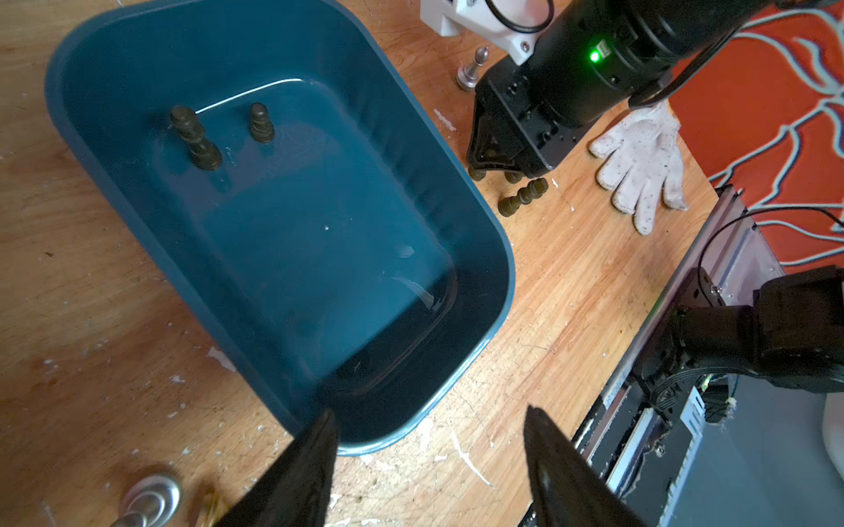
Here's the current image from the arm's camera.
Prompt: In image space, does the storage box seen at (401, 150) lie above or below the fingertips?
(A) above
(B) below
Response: (A)

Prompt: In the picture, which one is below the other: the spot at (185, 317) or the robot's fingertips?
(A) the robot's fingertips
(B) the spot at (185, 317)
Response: (A)

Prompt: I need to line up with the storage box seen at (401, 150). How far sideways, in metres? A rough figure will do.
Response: 0.02m to the left.

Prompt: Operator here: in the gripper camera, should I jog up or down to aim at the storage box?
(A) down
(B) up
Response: (B)

